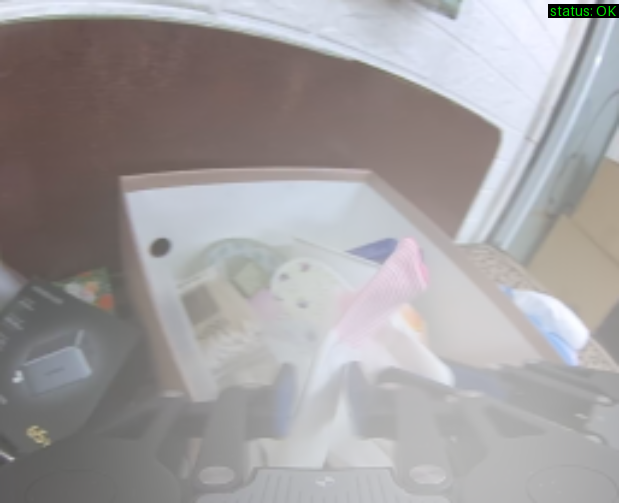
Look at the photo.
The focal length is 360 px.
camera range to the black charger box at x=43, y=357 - 15.6cm.
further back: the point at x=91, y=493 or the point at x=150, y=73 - The point at x=150, y=73.
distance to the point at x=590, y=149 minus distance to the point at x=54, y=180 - 76.4cm.
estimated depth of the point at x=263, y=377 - 21.6cm.
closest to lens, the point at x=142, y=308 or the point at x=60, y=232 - The point at x=142, y=308.
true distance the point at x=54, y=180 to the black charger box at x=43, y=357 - 14.1cm.
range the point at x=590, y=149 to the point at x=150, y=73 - 139.5cm.
